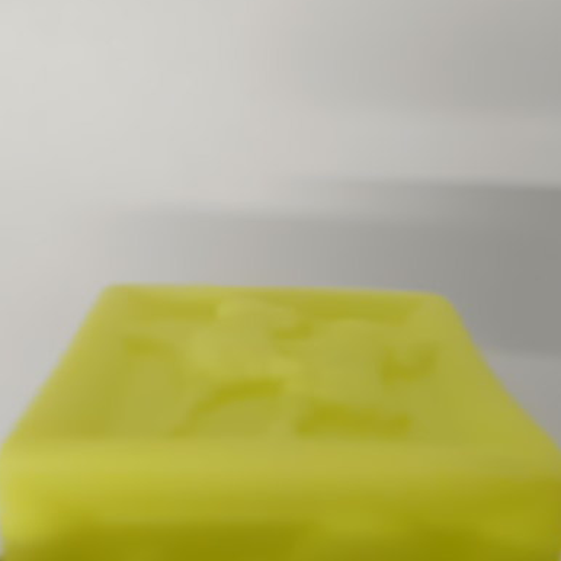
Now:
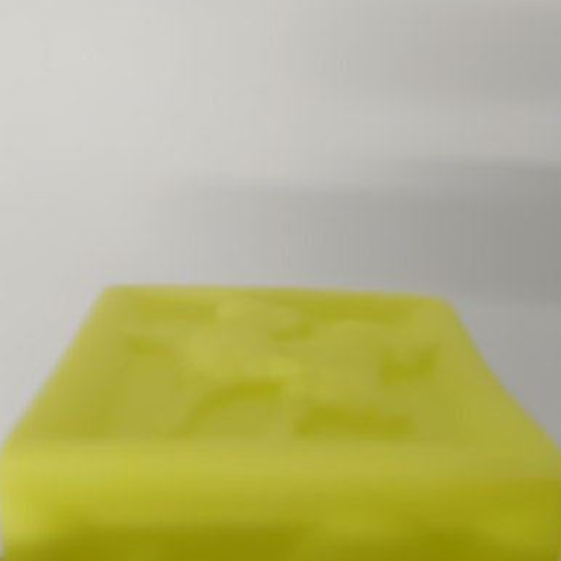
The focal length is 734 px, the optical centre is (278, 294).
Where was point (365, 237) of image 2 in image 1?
[385, 279]
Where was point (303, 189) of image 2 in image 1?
[305, 219]
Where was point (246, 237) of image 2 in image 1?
[233, 279]
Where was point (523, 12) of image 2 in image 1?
out of view
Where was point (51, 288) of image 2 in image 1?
out of view
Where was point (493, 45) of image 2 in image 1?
[554, 33]
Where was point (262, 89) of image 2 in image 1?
[253, 90]
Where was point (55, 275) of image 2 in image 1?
out of view
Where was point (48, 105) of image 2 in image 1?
out of view
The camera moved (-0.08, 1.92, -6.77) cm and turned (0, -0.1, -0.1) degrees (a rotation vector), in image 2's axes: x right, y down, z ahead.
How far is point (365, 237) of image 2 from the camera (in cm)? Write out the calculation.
Match in image 1: (385, 279)
Lens distortion: small
Corrected for the turn = (385, 279) rotated by (0, 0.1, 0.1) degrees = (386, 279)
Shift in y = 279 - 237 = 42 px
Pixels from centre = 279 - 294 = -15 px
Depth = (focal length · move down - pixels from centre · move ahead) / shift = (734 · 1.92 - (-15) · (-6.77)) / 42 = (1409.28 - 101.55) / 42 = 1307.73 / 42 = 31.1 cm
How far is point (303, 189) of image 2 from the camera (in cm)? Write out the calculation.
Match in image 1: (305, 219)
Lens distortion: small
Corrected for the turn = (305, 219) rotated by (0, 0.1, 0.1) degrees = (306, 219)
Shift in y = 219 - 189 = 30 px
Pixels from centre = 219 - 294 = -75 px
Depth = (focal length · move down - pixels from centre · move ahead) / shift = (734 · 1.92 - (-75) · (-6.77)) / 30 = (1409.28 - 507.75) / 30 = 901.53 / 30 = 30.1 cm
